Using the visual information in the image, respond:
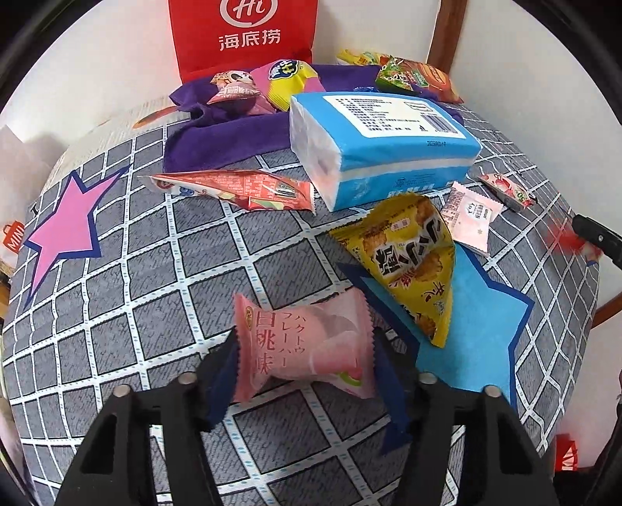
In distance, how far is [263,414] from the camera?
97 mm

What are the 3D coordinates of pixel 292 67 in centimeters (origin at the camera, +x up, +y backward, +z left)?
(21.3, -18.3, 1.4)

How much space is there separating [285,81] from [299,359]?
24.8 centimetres

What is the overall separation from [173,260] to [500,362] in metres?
0.231

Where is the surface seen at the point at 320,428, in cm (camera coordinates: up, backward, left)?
(-7.4, -9.5, -0.7)

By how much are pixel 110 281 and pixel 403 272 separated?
18.8cm

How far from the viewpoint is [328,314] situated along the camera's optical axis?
0.104 metres

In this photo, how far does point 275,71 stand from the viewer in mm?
185

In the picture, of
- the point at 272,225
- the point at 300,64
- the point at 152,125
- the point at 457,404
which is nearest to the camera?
the point at 457,404

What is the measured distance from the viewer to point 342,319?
0.331ft

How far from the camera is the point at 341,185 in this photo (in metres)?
0.143

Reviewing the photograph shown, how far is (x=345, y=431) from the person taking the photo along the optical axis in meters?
0.095

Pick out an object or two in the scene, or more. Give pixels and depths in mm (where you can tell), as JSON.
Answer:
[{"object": "purple cloth", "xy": [217, 132], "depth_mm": 160}, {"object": "yellow triangular packet", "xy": [412, 264], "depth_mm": 110}, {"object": "pink peach-flavour snack packet", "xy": [302, 346], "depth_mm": 95}, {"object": "blue tissue pack", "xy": [381, 143], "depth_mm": 126}, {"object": "pink star", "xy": [66, 230]}, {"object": "blue star", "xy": [478, 330], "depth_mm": 125}]

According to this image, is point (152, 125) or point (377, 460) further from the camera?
point (152, 125)

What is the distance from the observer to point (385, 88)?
264 mm

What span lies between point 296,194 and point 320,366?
0.354 ft

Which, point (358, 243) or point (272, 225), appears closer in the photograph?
point (358, 243)

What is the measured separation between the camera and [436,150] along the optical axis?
14.3cm
